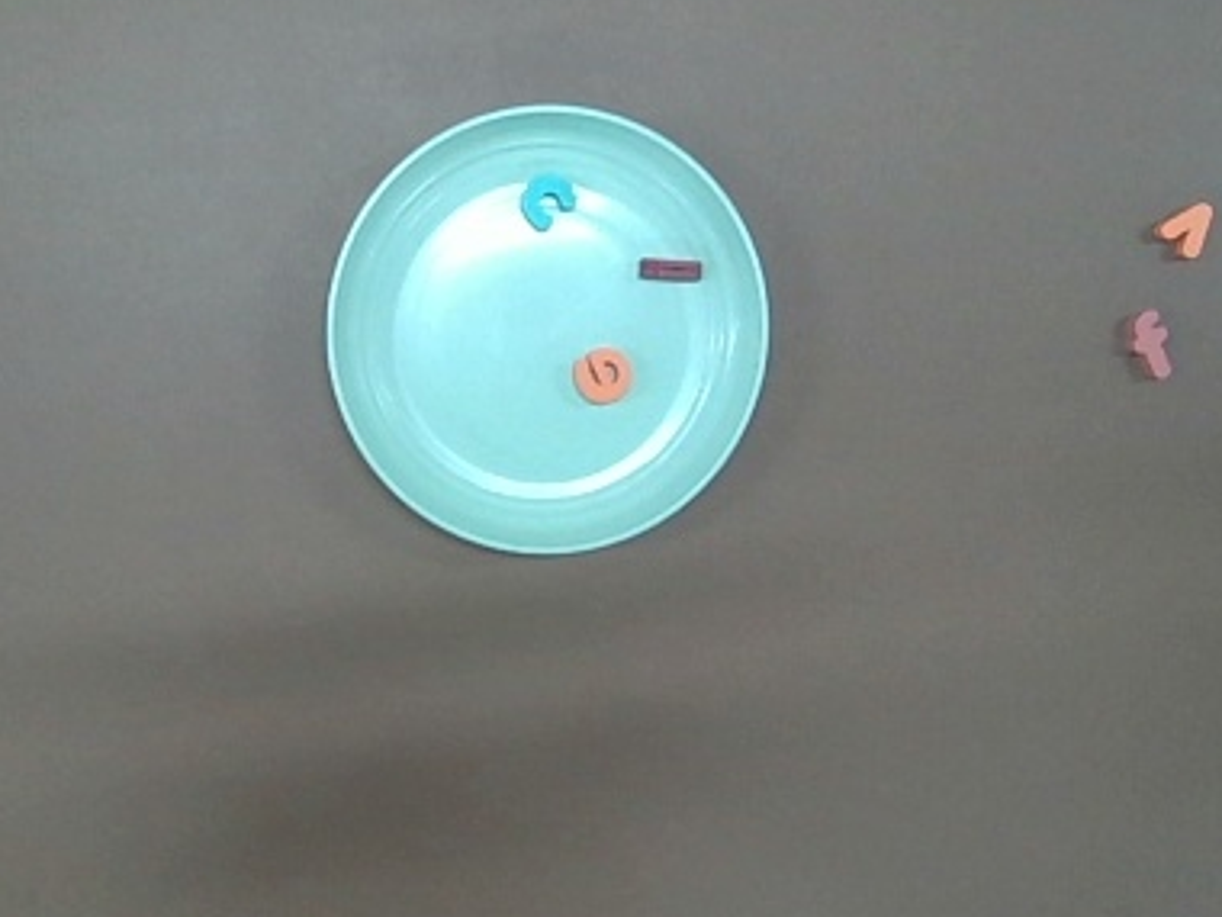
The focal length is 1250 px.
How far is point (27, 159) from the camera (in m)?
0.553
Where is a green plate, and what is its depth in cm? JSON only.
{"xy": [490, 265], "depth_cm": 56.5}
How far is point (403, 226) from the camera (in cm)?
55.6
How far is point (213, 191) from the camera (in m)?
0.560
